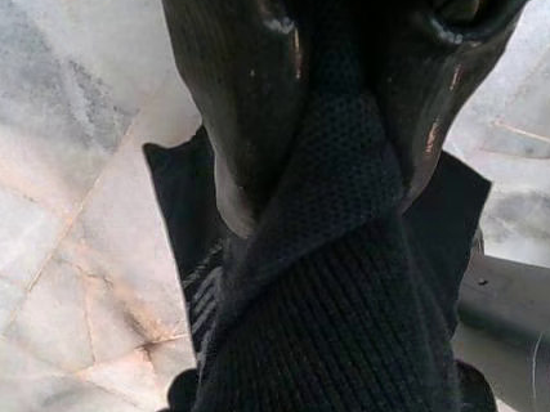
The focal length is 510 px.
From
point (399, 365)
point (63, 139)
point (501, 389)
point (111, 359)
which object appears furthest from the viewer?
point (111, 359)

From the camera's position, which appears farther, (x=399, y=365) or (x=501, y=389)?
(x=501, y=389)

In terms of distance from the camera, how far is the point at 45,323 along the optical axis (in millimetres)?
842

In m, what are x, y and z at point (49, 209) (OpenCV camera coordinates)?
(-0.343, 0.006, 0.784)

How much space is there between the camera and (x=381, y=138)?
0.061m

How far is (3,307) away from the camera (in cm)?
82.6

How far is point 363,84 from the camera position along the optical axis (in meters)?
0.062

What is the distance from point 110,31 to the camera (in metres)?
0.718

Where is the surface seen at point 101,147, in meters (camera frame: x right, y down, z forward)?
(-0.256, -0.085, 0.765)

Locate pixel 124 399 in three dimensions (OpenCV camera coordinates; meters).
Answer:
(-0.273, 0.351, 0.904)

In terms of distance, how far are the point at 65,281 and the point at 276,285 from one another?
2.755 ft

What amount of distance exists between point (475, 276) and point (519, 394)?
3.39 inches

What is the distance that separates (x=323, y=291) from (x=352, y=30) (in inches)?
1.18

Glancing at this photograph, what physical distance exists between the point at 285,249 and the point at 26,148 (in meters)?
0.787

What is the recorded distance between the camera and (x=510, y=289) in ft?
1.037

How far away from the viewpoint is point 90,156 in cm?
76.7

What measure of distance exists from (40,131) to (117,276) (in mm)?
248

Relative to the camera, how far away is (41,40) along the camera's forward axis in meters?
0.713

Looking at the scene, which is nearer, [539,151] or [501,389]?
[501,389]

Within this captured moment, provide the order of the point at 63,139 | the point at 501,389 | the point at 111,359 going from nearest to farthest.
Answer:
the point at 501,389
the point at 63,139
the point at 111,359

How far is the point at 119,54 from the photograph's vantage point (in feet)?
2.389

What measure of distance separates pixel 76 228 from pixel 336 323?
2.639 feet
